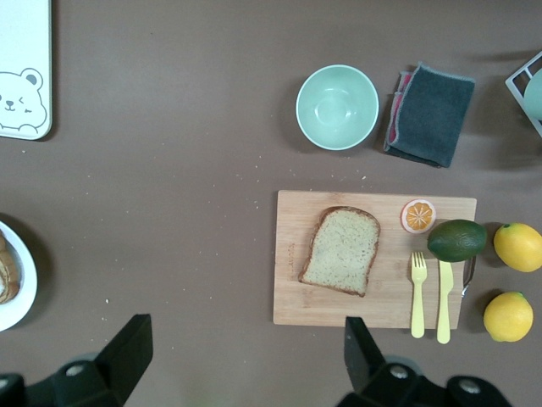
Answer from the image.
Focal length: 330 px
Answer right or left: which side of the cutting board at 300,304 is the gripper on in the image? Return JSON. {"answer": "left"}
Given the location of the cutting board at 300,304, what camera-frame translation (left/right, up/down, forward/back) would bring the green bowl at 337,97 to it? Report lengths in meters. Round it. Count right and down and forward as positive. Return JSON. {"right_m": -0.05, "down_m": 0.34, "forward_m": 0.07}
